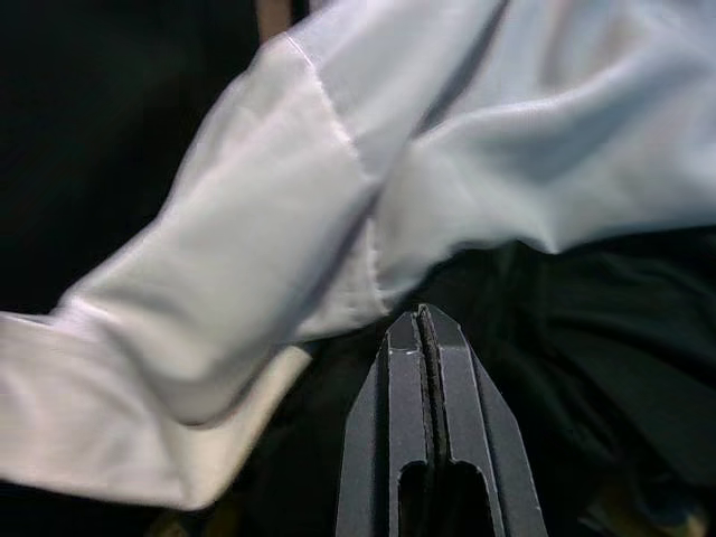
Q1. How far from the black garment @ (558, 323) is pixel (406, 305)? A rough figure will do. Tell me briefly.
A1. Roughly 43 mm.

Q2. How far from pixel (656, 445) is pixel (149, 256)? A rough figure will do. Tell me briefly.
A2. Roughly 129 mm.

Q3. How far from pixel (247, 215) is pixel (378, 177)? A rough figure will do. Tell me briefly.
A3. Roughly 35 mm.

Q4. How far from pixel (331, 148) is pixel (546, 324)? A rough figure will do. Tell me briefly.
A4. Roughly 74 mm.

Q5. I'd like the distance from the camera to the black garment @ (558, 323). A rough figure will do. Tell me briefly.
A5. About 122 mm from the camera.

